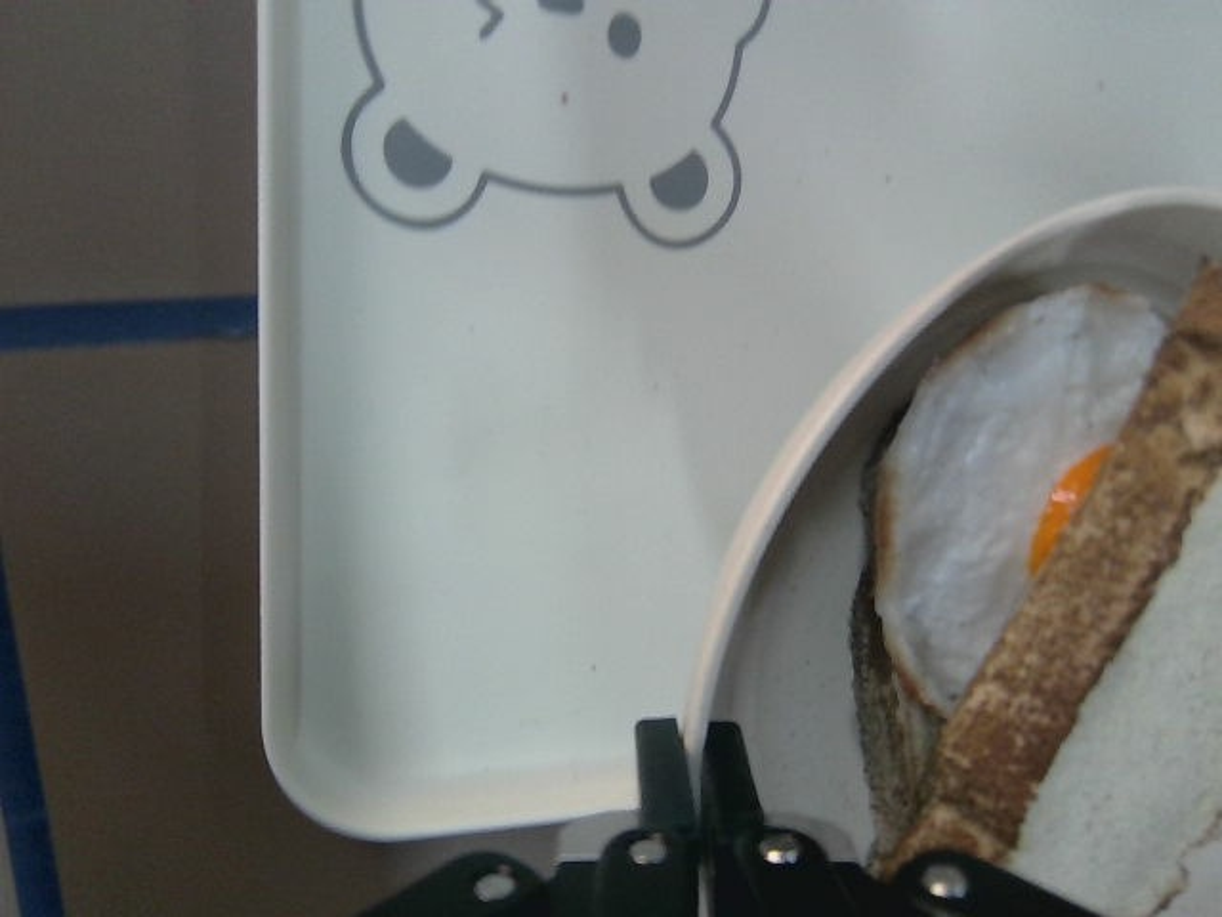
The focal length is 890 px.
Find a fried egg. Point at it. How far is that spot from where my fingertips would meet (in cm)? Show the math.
Where the fingertips would meet: pixel (684, 779), depth ≈ 16.0 cm
Fried egg: pixel (1007, 428), depth ≈ 16.5 cm
Forward = object depth - fingertip depth = 16.5 - 16.0 = 0.5 cm
Right of the fingertips ≈ 6.1 cm
Down from the fingertips ≈ -6.4 cm
Straight-line distance = √(forward² + right² + down²) = √(0.5² + 6.1² + (-6.4)²) = 8.9 cm
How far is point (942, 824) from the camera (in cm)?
16.1
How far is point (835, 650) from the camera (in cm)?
18.6
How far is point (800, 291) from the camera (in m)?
0.250
